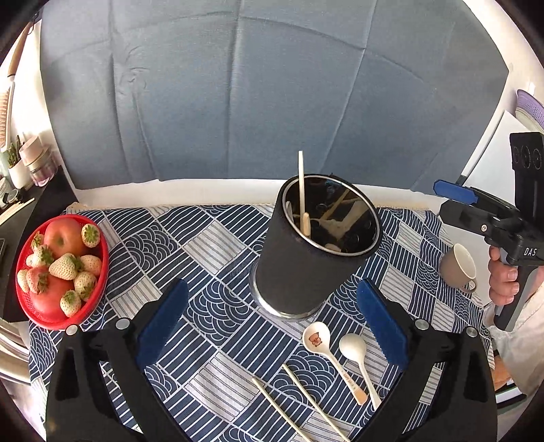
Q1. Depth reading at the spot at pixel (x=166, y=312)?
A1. 0.081 metres

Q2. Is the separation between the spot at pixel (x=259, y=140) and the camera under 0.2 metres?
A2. No

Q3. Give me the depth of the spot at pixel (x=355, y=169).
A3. 0.452 metres

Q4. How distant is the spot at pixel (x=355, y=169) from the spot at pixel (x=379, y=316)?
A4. 0.431 metres

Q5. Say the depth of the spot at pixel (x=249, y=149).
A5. 0.372 metres

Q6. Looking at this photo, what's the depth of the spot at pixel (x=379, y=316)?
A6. 0.082 metres

